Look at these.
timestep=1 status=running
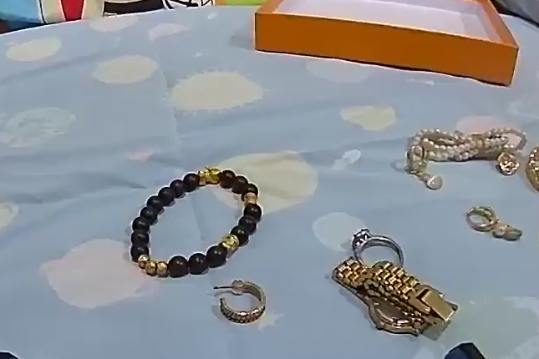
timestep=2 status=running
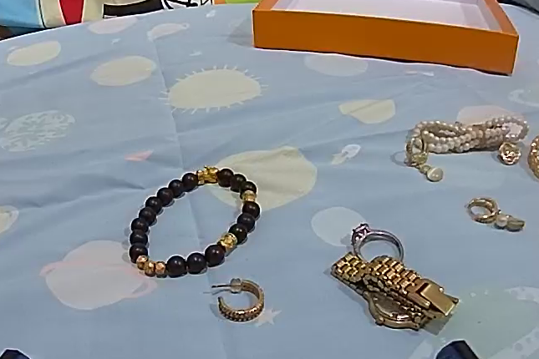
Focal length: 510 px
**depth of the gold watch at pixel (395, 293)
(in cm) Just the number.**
17.9

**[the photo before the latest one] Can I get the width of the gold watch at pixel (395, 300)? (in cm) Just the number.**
2.3

